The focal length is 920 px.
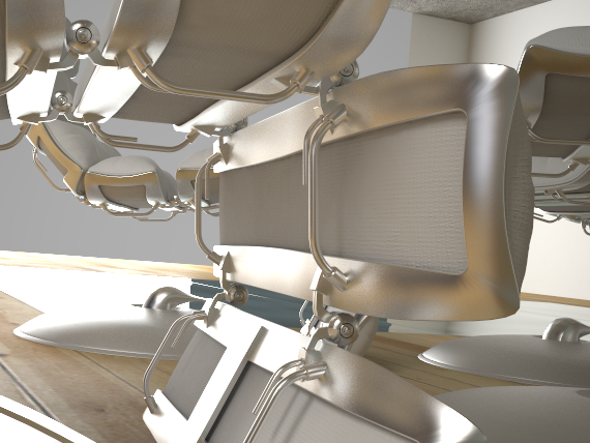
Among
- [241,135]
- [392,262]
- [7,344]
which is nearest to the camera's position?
[392,262]

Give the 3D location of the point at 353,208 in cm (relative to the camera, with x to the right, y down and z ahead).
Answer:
(3, -1, 55)

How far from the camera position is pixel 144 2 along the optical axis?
1.45 ft

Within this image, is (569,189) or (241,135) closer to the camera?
(241,135)

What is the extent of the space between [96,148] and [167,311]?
1.11ft

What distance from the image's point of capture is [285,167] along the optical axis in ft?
2.22

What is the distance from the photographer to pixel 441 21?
8684mm

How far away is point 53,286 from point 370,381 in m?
2.82

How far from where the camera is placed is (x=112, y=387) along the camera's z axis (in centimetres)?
119

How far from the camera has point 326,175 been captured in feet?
1.94

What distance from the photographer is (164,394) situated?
88 cm

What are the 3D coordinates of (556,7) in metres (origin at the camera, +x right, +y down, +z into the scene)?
(2.15, -1.77, 7.83)

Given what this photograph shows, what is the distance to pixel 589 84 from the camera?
840mm

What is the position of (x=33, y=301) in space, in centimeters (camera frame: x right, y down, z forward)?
(-71, 22, 243)

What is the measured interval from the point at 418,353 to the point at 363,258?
152 cm

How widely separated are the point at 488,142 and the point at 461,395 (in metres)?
0.69

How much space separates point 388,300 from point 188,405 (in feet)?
1.08

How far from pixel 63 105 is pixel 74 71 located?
1.30 metres

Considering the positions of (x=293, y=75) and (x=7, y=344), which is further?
(x=7, y=344)

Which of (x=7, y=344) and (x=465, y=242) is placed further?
(x=7, y=344)

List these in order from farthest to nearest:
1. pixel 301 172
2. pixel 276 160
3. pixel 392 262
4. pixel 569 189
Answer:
1. pixel 569 189
2. pixel 276 160
3. pixel 301 172
4. pixel 392 262

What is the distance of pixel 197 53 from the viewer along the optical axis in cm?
53

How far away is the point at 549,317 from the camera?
4071 millimetres
